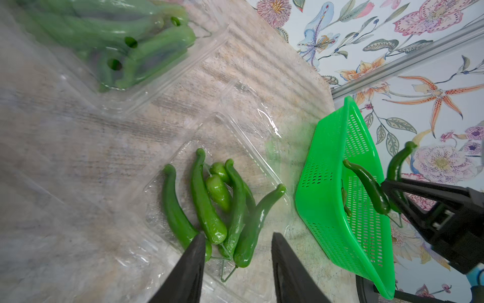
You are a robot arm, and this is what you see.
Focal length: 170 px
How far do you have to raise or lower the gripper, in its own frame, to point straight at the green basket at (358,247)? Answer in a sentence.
Measured in the wrist cam image, the green basket at (358,247)'s vertical distance from the end effector's aim line is 143 mm down.
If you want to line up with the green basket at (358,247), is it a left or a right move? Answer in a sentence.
With respect to the fingers, the green basket at (358,247) is located on the right.
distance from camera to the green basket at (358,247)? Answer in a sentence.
The camera sees the green basket at (358,247) at a depth of 245 mm.
